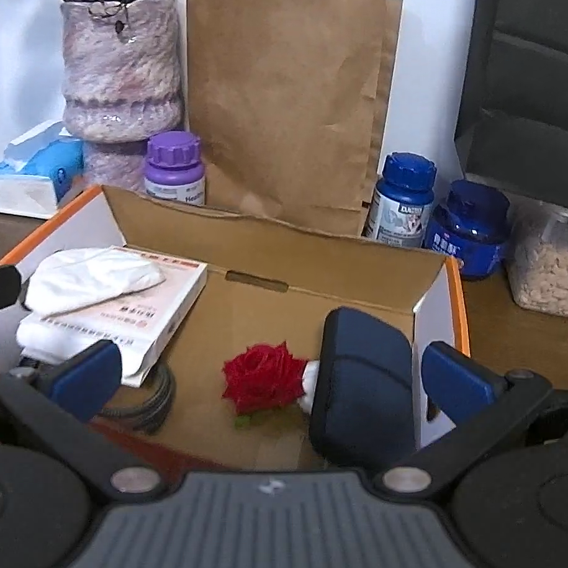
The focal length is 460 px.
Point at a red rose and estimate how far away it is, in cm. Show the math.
Pixel: (260, 374)
Opposite edges: (225, 386), (304, 367)
Size in pixels = sqrt((304 - 225)^2 + (386 - 367)^2) = 81 px
Physical size ≈ 5.5 cm
Depth = focal length * physical size / size in pixels = 460 * 5.5 / 81 = 31.2 cm
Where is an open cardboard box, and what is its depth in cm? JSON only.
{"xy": [272, 234], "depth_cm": 39.6}
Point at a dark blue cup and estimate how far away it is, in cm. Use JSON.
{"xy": [362, 387], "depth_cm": 27.5}
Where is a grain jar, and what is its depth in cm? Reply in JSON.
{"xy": [561, 265], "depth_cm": 38.1}
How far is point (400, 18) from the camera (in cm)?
40.0
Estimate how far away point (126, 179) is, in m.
0.484
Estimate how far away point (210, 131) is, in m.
0.477
